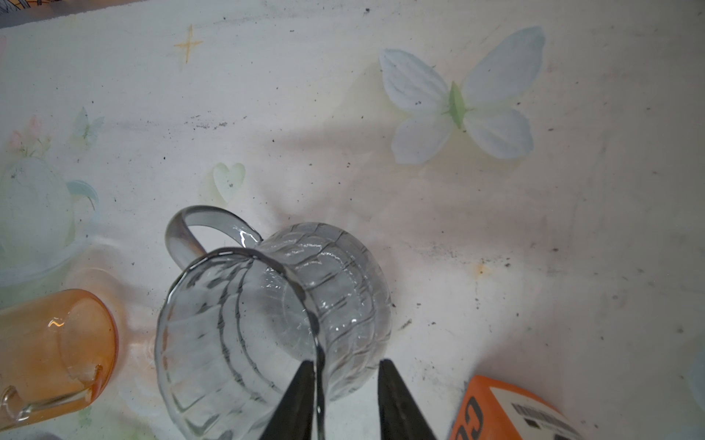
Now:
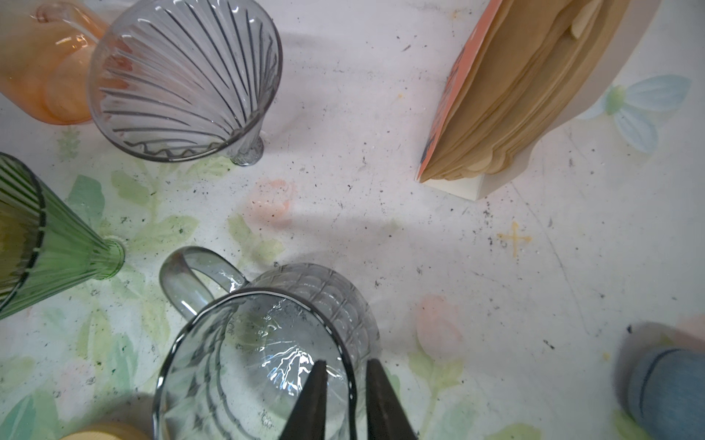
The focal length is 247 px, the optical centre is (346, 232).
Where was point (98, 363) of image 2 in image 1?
out of view
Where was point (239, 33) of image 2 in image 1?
out of view
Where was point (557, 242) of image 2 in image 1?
out of view
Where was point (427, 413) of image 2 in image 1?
out of view
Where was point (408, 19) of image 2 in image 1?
[407, 274]
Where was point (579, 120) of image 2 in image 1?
out of view
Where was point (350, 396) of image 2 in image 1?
on the gripper
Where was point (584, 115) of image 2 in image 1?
out of view
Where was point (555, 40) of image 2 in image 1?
out of view
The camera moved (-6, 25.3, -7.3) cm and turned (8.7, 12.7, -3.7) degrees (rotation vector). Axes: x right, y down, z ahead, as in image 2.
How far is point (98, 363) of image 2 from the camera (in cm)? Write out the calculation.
Match in image 1: out of view, so can't triangulate
Depth ≈ 18.8 cm
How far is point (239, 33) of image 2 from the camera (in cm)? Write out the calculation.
Match in image 1: out of view, so can't triangulate
Depth ≈ 15.8 cm
